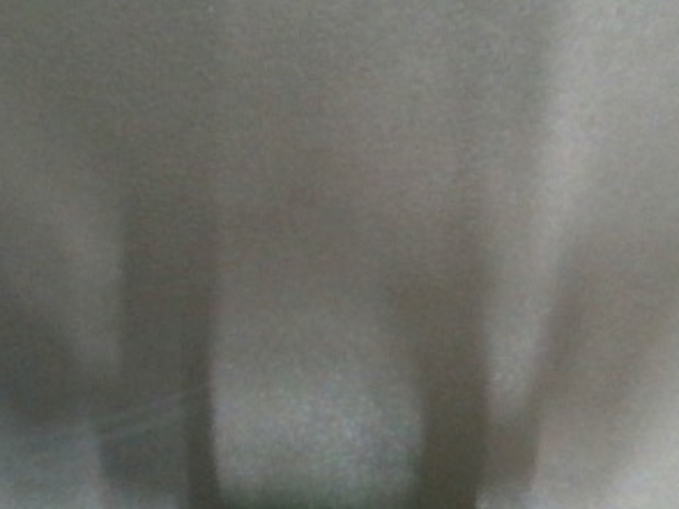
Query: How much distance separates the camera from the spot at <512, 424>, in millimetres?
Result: 149
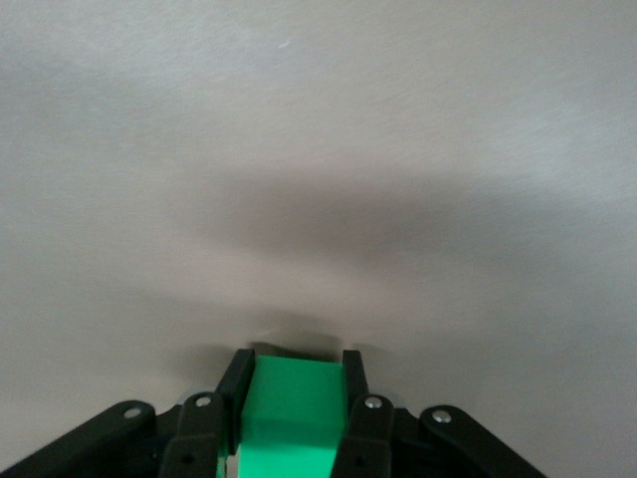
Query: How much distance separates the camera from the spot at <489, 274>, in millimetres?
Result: 144
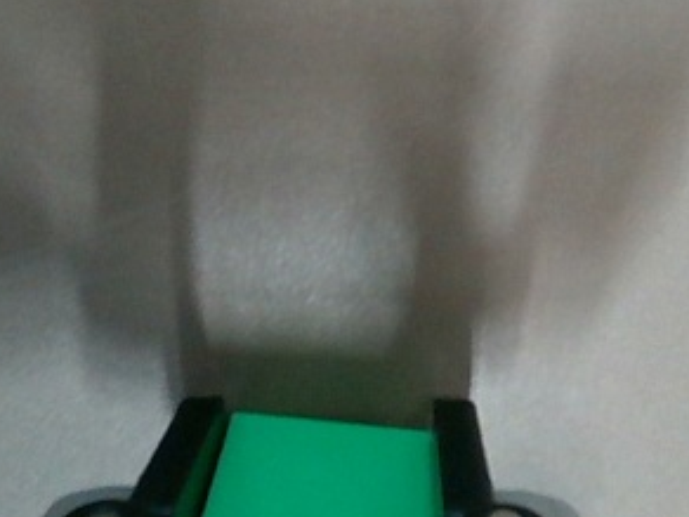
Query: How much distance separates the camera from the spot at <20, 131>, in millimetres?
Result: 142
